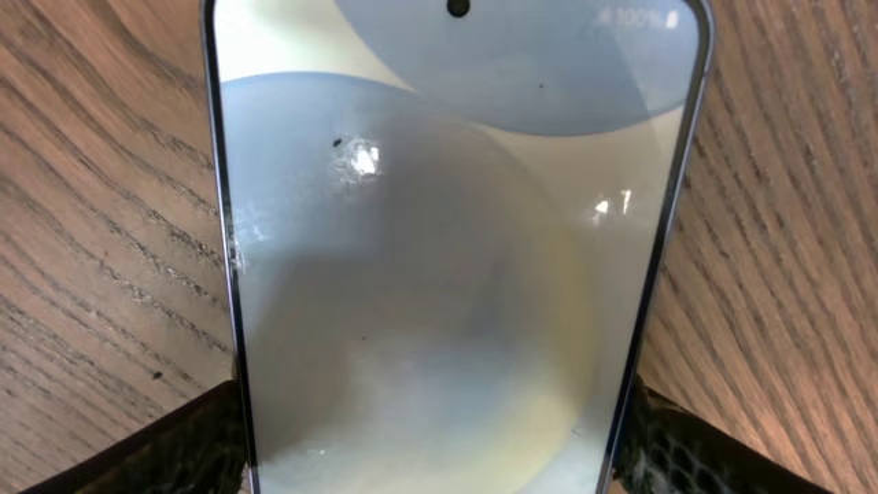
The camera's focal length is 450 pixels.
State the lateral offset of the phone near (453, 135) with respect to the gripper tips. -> 0.3cm to the right
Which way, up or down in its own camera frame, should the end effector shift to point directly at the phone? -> up
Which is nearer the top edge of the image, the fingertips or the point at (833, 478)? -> the fingertips
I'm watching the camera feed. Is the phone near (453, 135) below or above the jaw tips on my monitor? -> above
